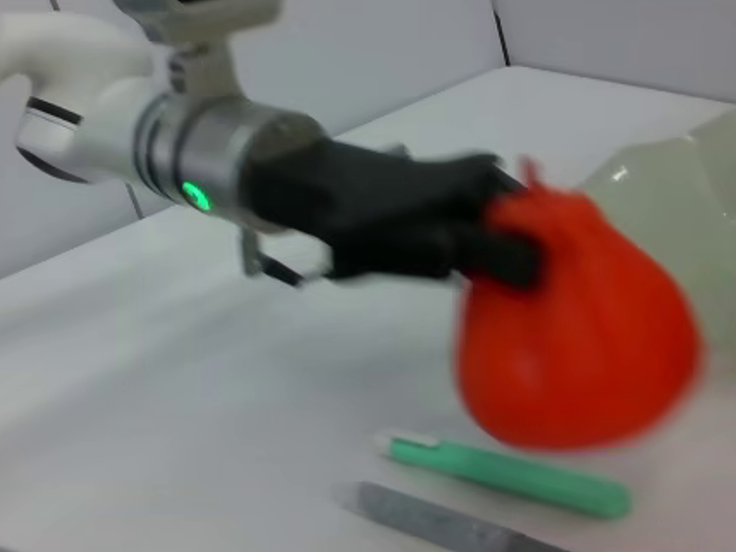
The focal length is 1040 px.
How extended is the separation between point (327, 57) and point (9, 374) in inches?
17.32

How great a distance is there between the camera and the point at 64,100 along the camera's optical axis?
1.874 ft

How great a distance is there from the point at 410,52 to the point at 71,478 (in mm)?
594

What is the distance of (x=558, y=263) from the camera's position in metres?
0.362

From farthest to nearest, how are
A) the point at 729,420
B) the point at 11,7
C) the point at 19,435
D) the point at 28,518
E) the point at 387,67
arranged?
the point at 387,67
the point at 11,7
the point at 19,435
the point at 28,518
the point at 729,420

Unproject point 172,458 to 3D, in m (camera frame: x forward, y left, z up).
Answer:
(0.566, 0.106, -0.099)

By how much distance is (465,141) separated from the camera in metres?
0.895

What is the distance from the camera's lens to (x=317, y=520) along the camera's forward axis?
0.484 metres

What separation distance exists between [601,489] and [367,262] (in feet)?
0.446

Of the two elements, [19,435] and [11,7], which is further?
[11,7]

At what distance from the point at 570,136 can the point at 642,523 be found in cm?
46.4

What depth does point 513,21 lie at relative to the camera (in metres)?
1.028

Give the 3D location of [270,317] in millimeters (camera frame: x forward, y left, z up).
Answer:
(692, 65, -28)

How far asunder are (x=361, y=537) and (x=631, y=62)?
22.26 inches

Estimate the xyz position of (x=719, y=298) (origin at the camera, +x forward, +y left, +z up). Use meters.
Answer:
(0.477, -0.157, -0.010)

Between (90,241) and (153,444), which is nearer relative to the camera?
(153,444)

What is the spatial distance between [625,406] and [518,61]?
0.752 m

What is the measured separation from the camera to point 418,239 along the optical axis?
15.66 inches

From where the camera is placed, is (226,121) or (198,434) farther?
(198,434)

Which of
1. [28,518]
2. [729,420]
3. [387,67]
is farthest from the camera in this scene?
[387,67]

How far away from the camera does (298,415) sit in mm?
570

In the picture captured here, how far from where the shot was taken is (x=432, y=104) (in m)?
1.018

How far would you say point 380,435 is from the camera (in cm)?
51.7
